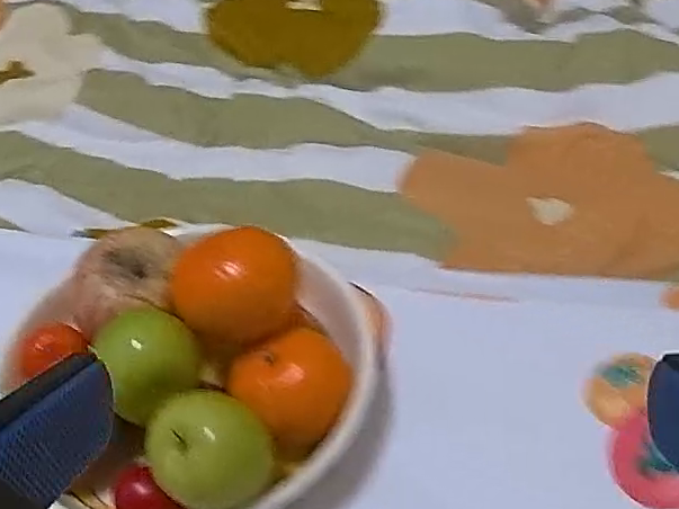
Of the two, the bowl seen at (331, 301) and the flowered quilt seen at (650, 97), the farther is the flowered quilt.
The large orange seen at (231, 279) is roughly fifty-nine millimetres across.
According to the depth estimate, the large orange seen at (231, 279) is three hundred seventy-three millimetres from the camera.
